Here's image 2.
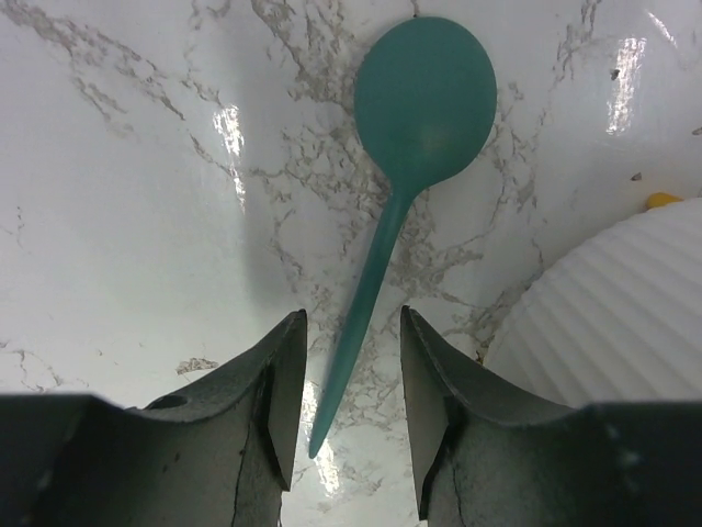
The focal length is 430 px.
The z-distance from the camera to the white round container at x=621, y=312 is 10.6 cm.
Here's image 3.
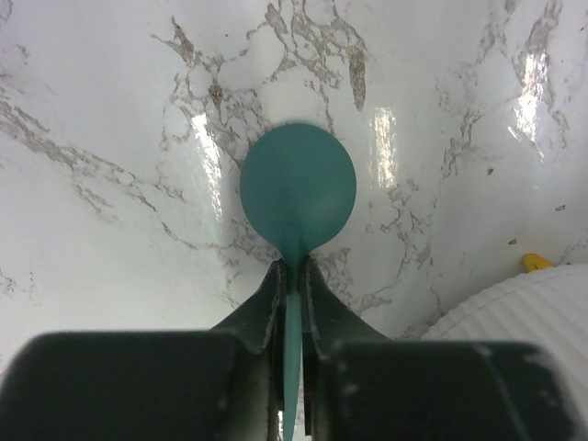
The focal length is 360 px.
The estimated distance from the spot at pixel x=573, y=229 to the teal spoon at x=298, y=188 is 12.3 cm.
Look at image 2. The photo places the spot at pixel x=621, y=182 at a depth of 14.8 cm.
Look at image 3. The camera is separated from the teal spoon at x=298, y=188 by 13.0 cm.
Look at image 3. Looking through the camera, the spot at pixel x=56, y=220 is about 13.6 cm away.
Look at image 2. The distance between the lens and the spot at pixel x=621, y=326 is 10.4 cm.
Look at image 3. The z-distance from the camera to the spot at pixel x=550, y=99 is 13.0 cm.
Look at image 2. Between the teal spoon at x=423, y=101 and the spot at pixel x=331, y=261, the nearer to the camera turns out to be the teal spoon at x=423, y=101.
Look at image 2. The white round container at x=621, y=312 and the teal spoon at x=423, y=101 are 7.6 cm apart.
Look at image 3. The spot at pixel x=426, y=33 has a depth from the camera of 11.8 cm.
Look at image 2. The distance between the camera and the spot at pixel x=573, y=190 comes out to 14.7 cm.
